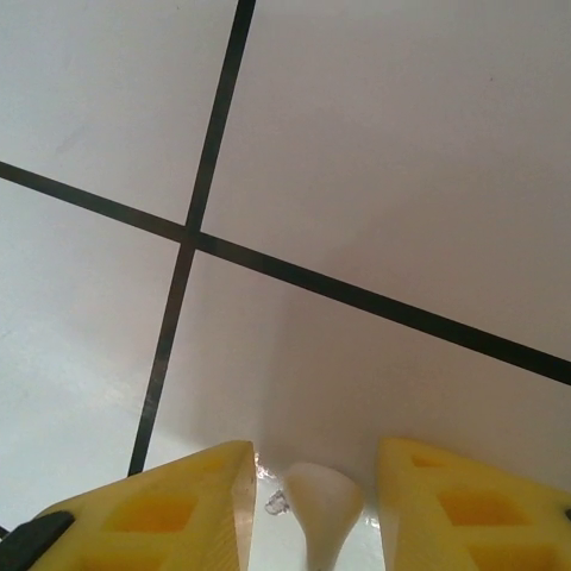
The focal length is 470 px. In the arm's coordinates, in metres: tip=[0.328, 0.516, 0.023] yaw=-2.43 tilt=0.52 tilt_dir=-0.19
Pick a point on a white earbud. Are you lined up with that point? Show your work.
White earbud: pixel (320, 506)
Where the gripper would land: (323, 454)
Error right in the picture ≈ -0.001 m
Error up in the picture ≈ -0.010 m
Picture right, in the arm's axes = (cos(yaw), sin(yaw)) = (cos(-2.43), sin(-2.43)) = (-0.757, -0.653)
Picture up, in the arm's axes = (-sin(yaw), cos(yaw)) = (0.653, -0.757)
Move = error right × picture right + error up × picture up = -0.001 × (-0.757, -0.653) + (-0.010) × (0.653, -0.757) = (-0.006, 0.008) m
Goal = tip + move = (0.328, 0.516) + (-0.006, 0.008) = (0.322, 0.524) m
Distance to move = √((-0.006)² + 0.008²) = 0.010 m
Lined up (within 0.02 m)? 0.010 < 0.02, so yes
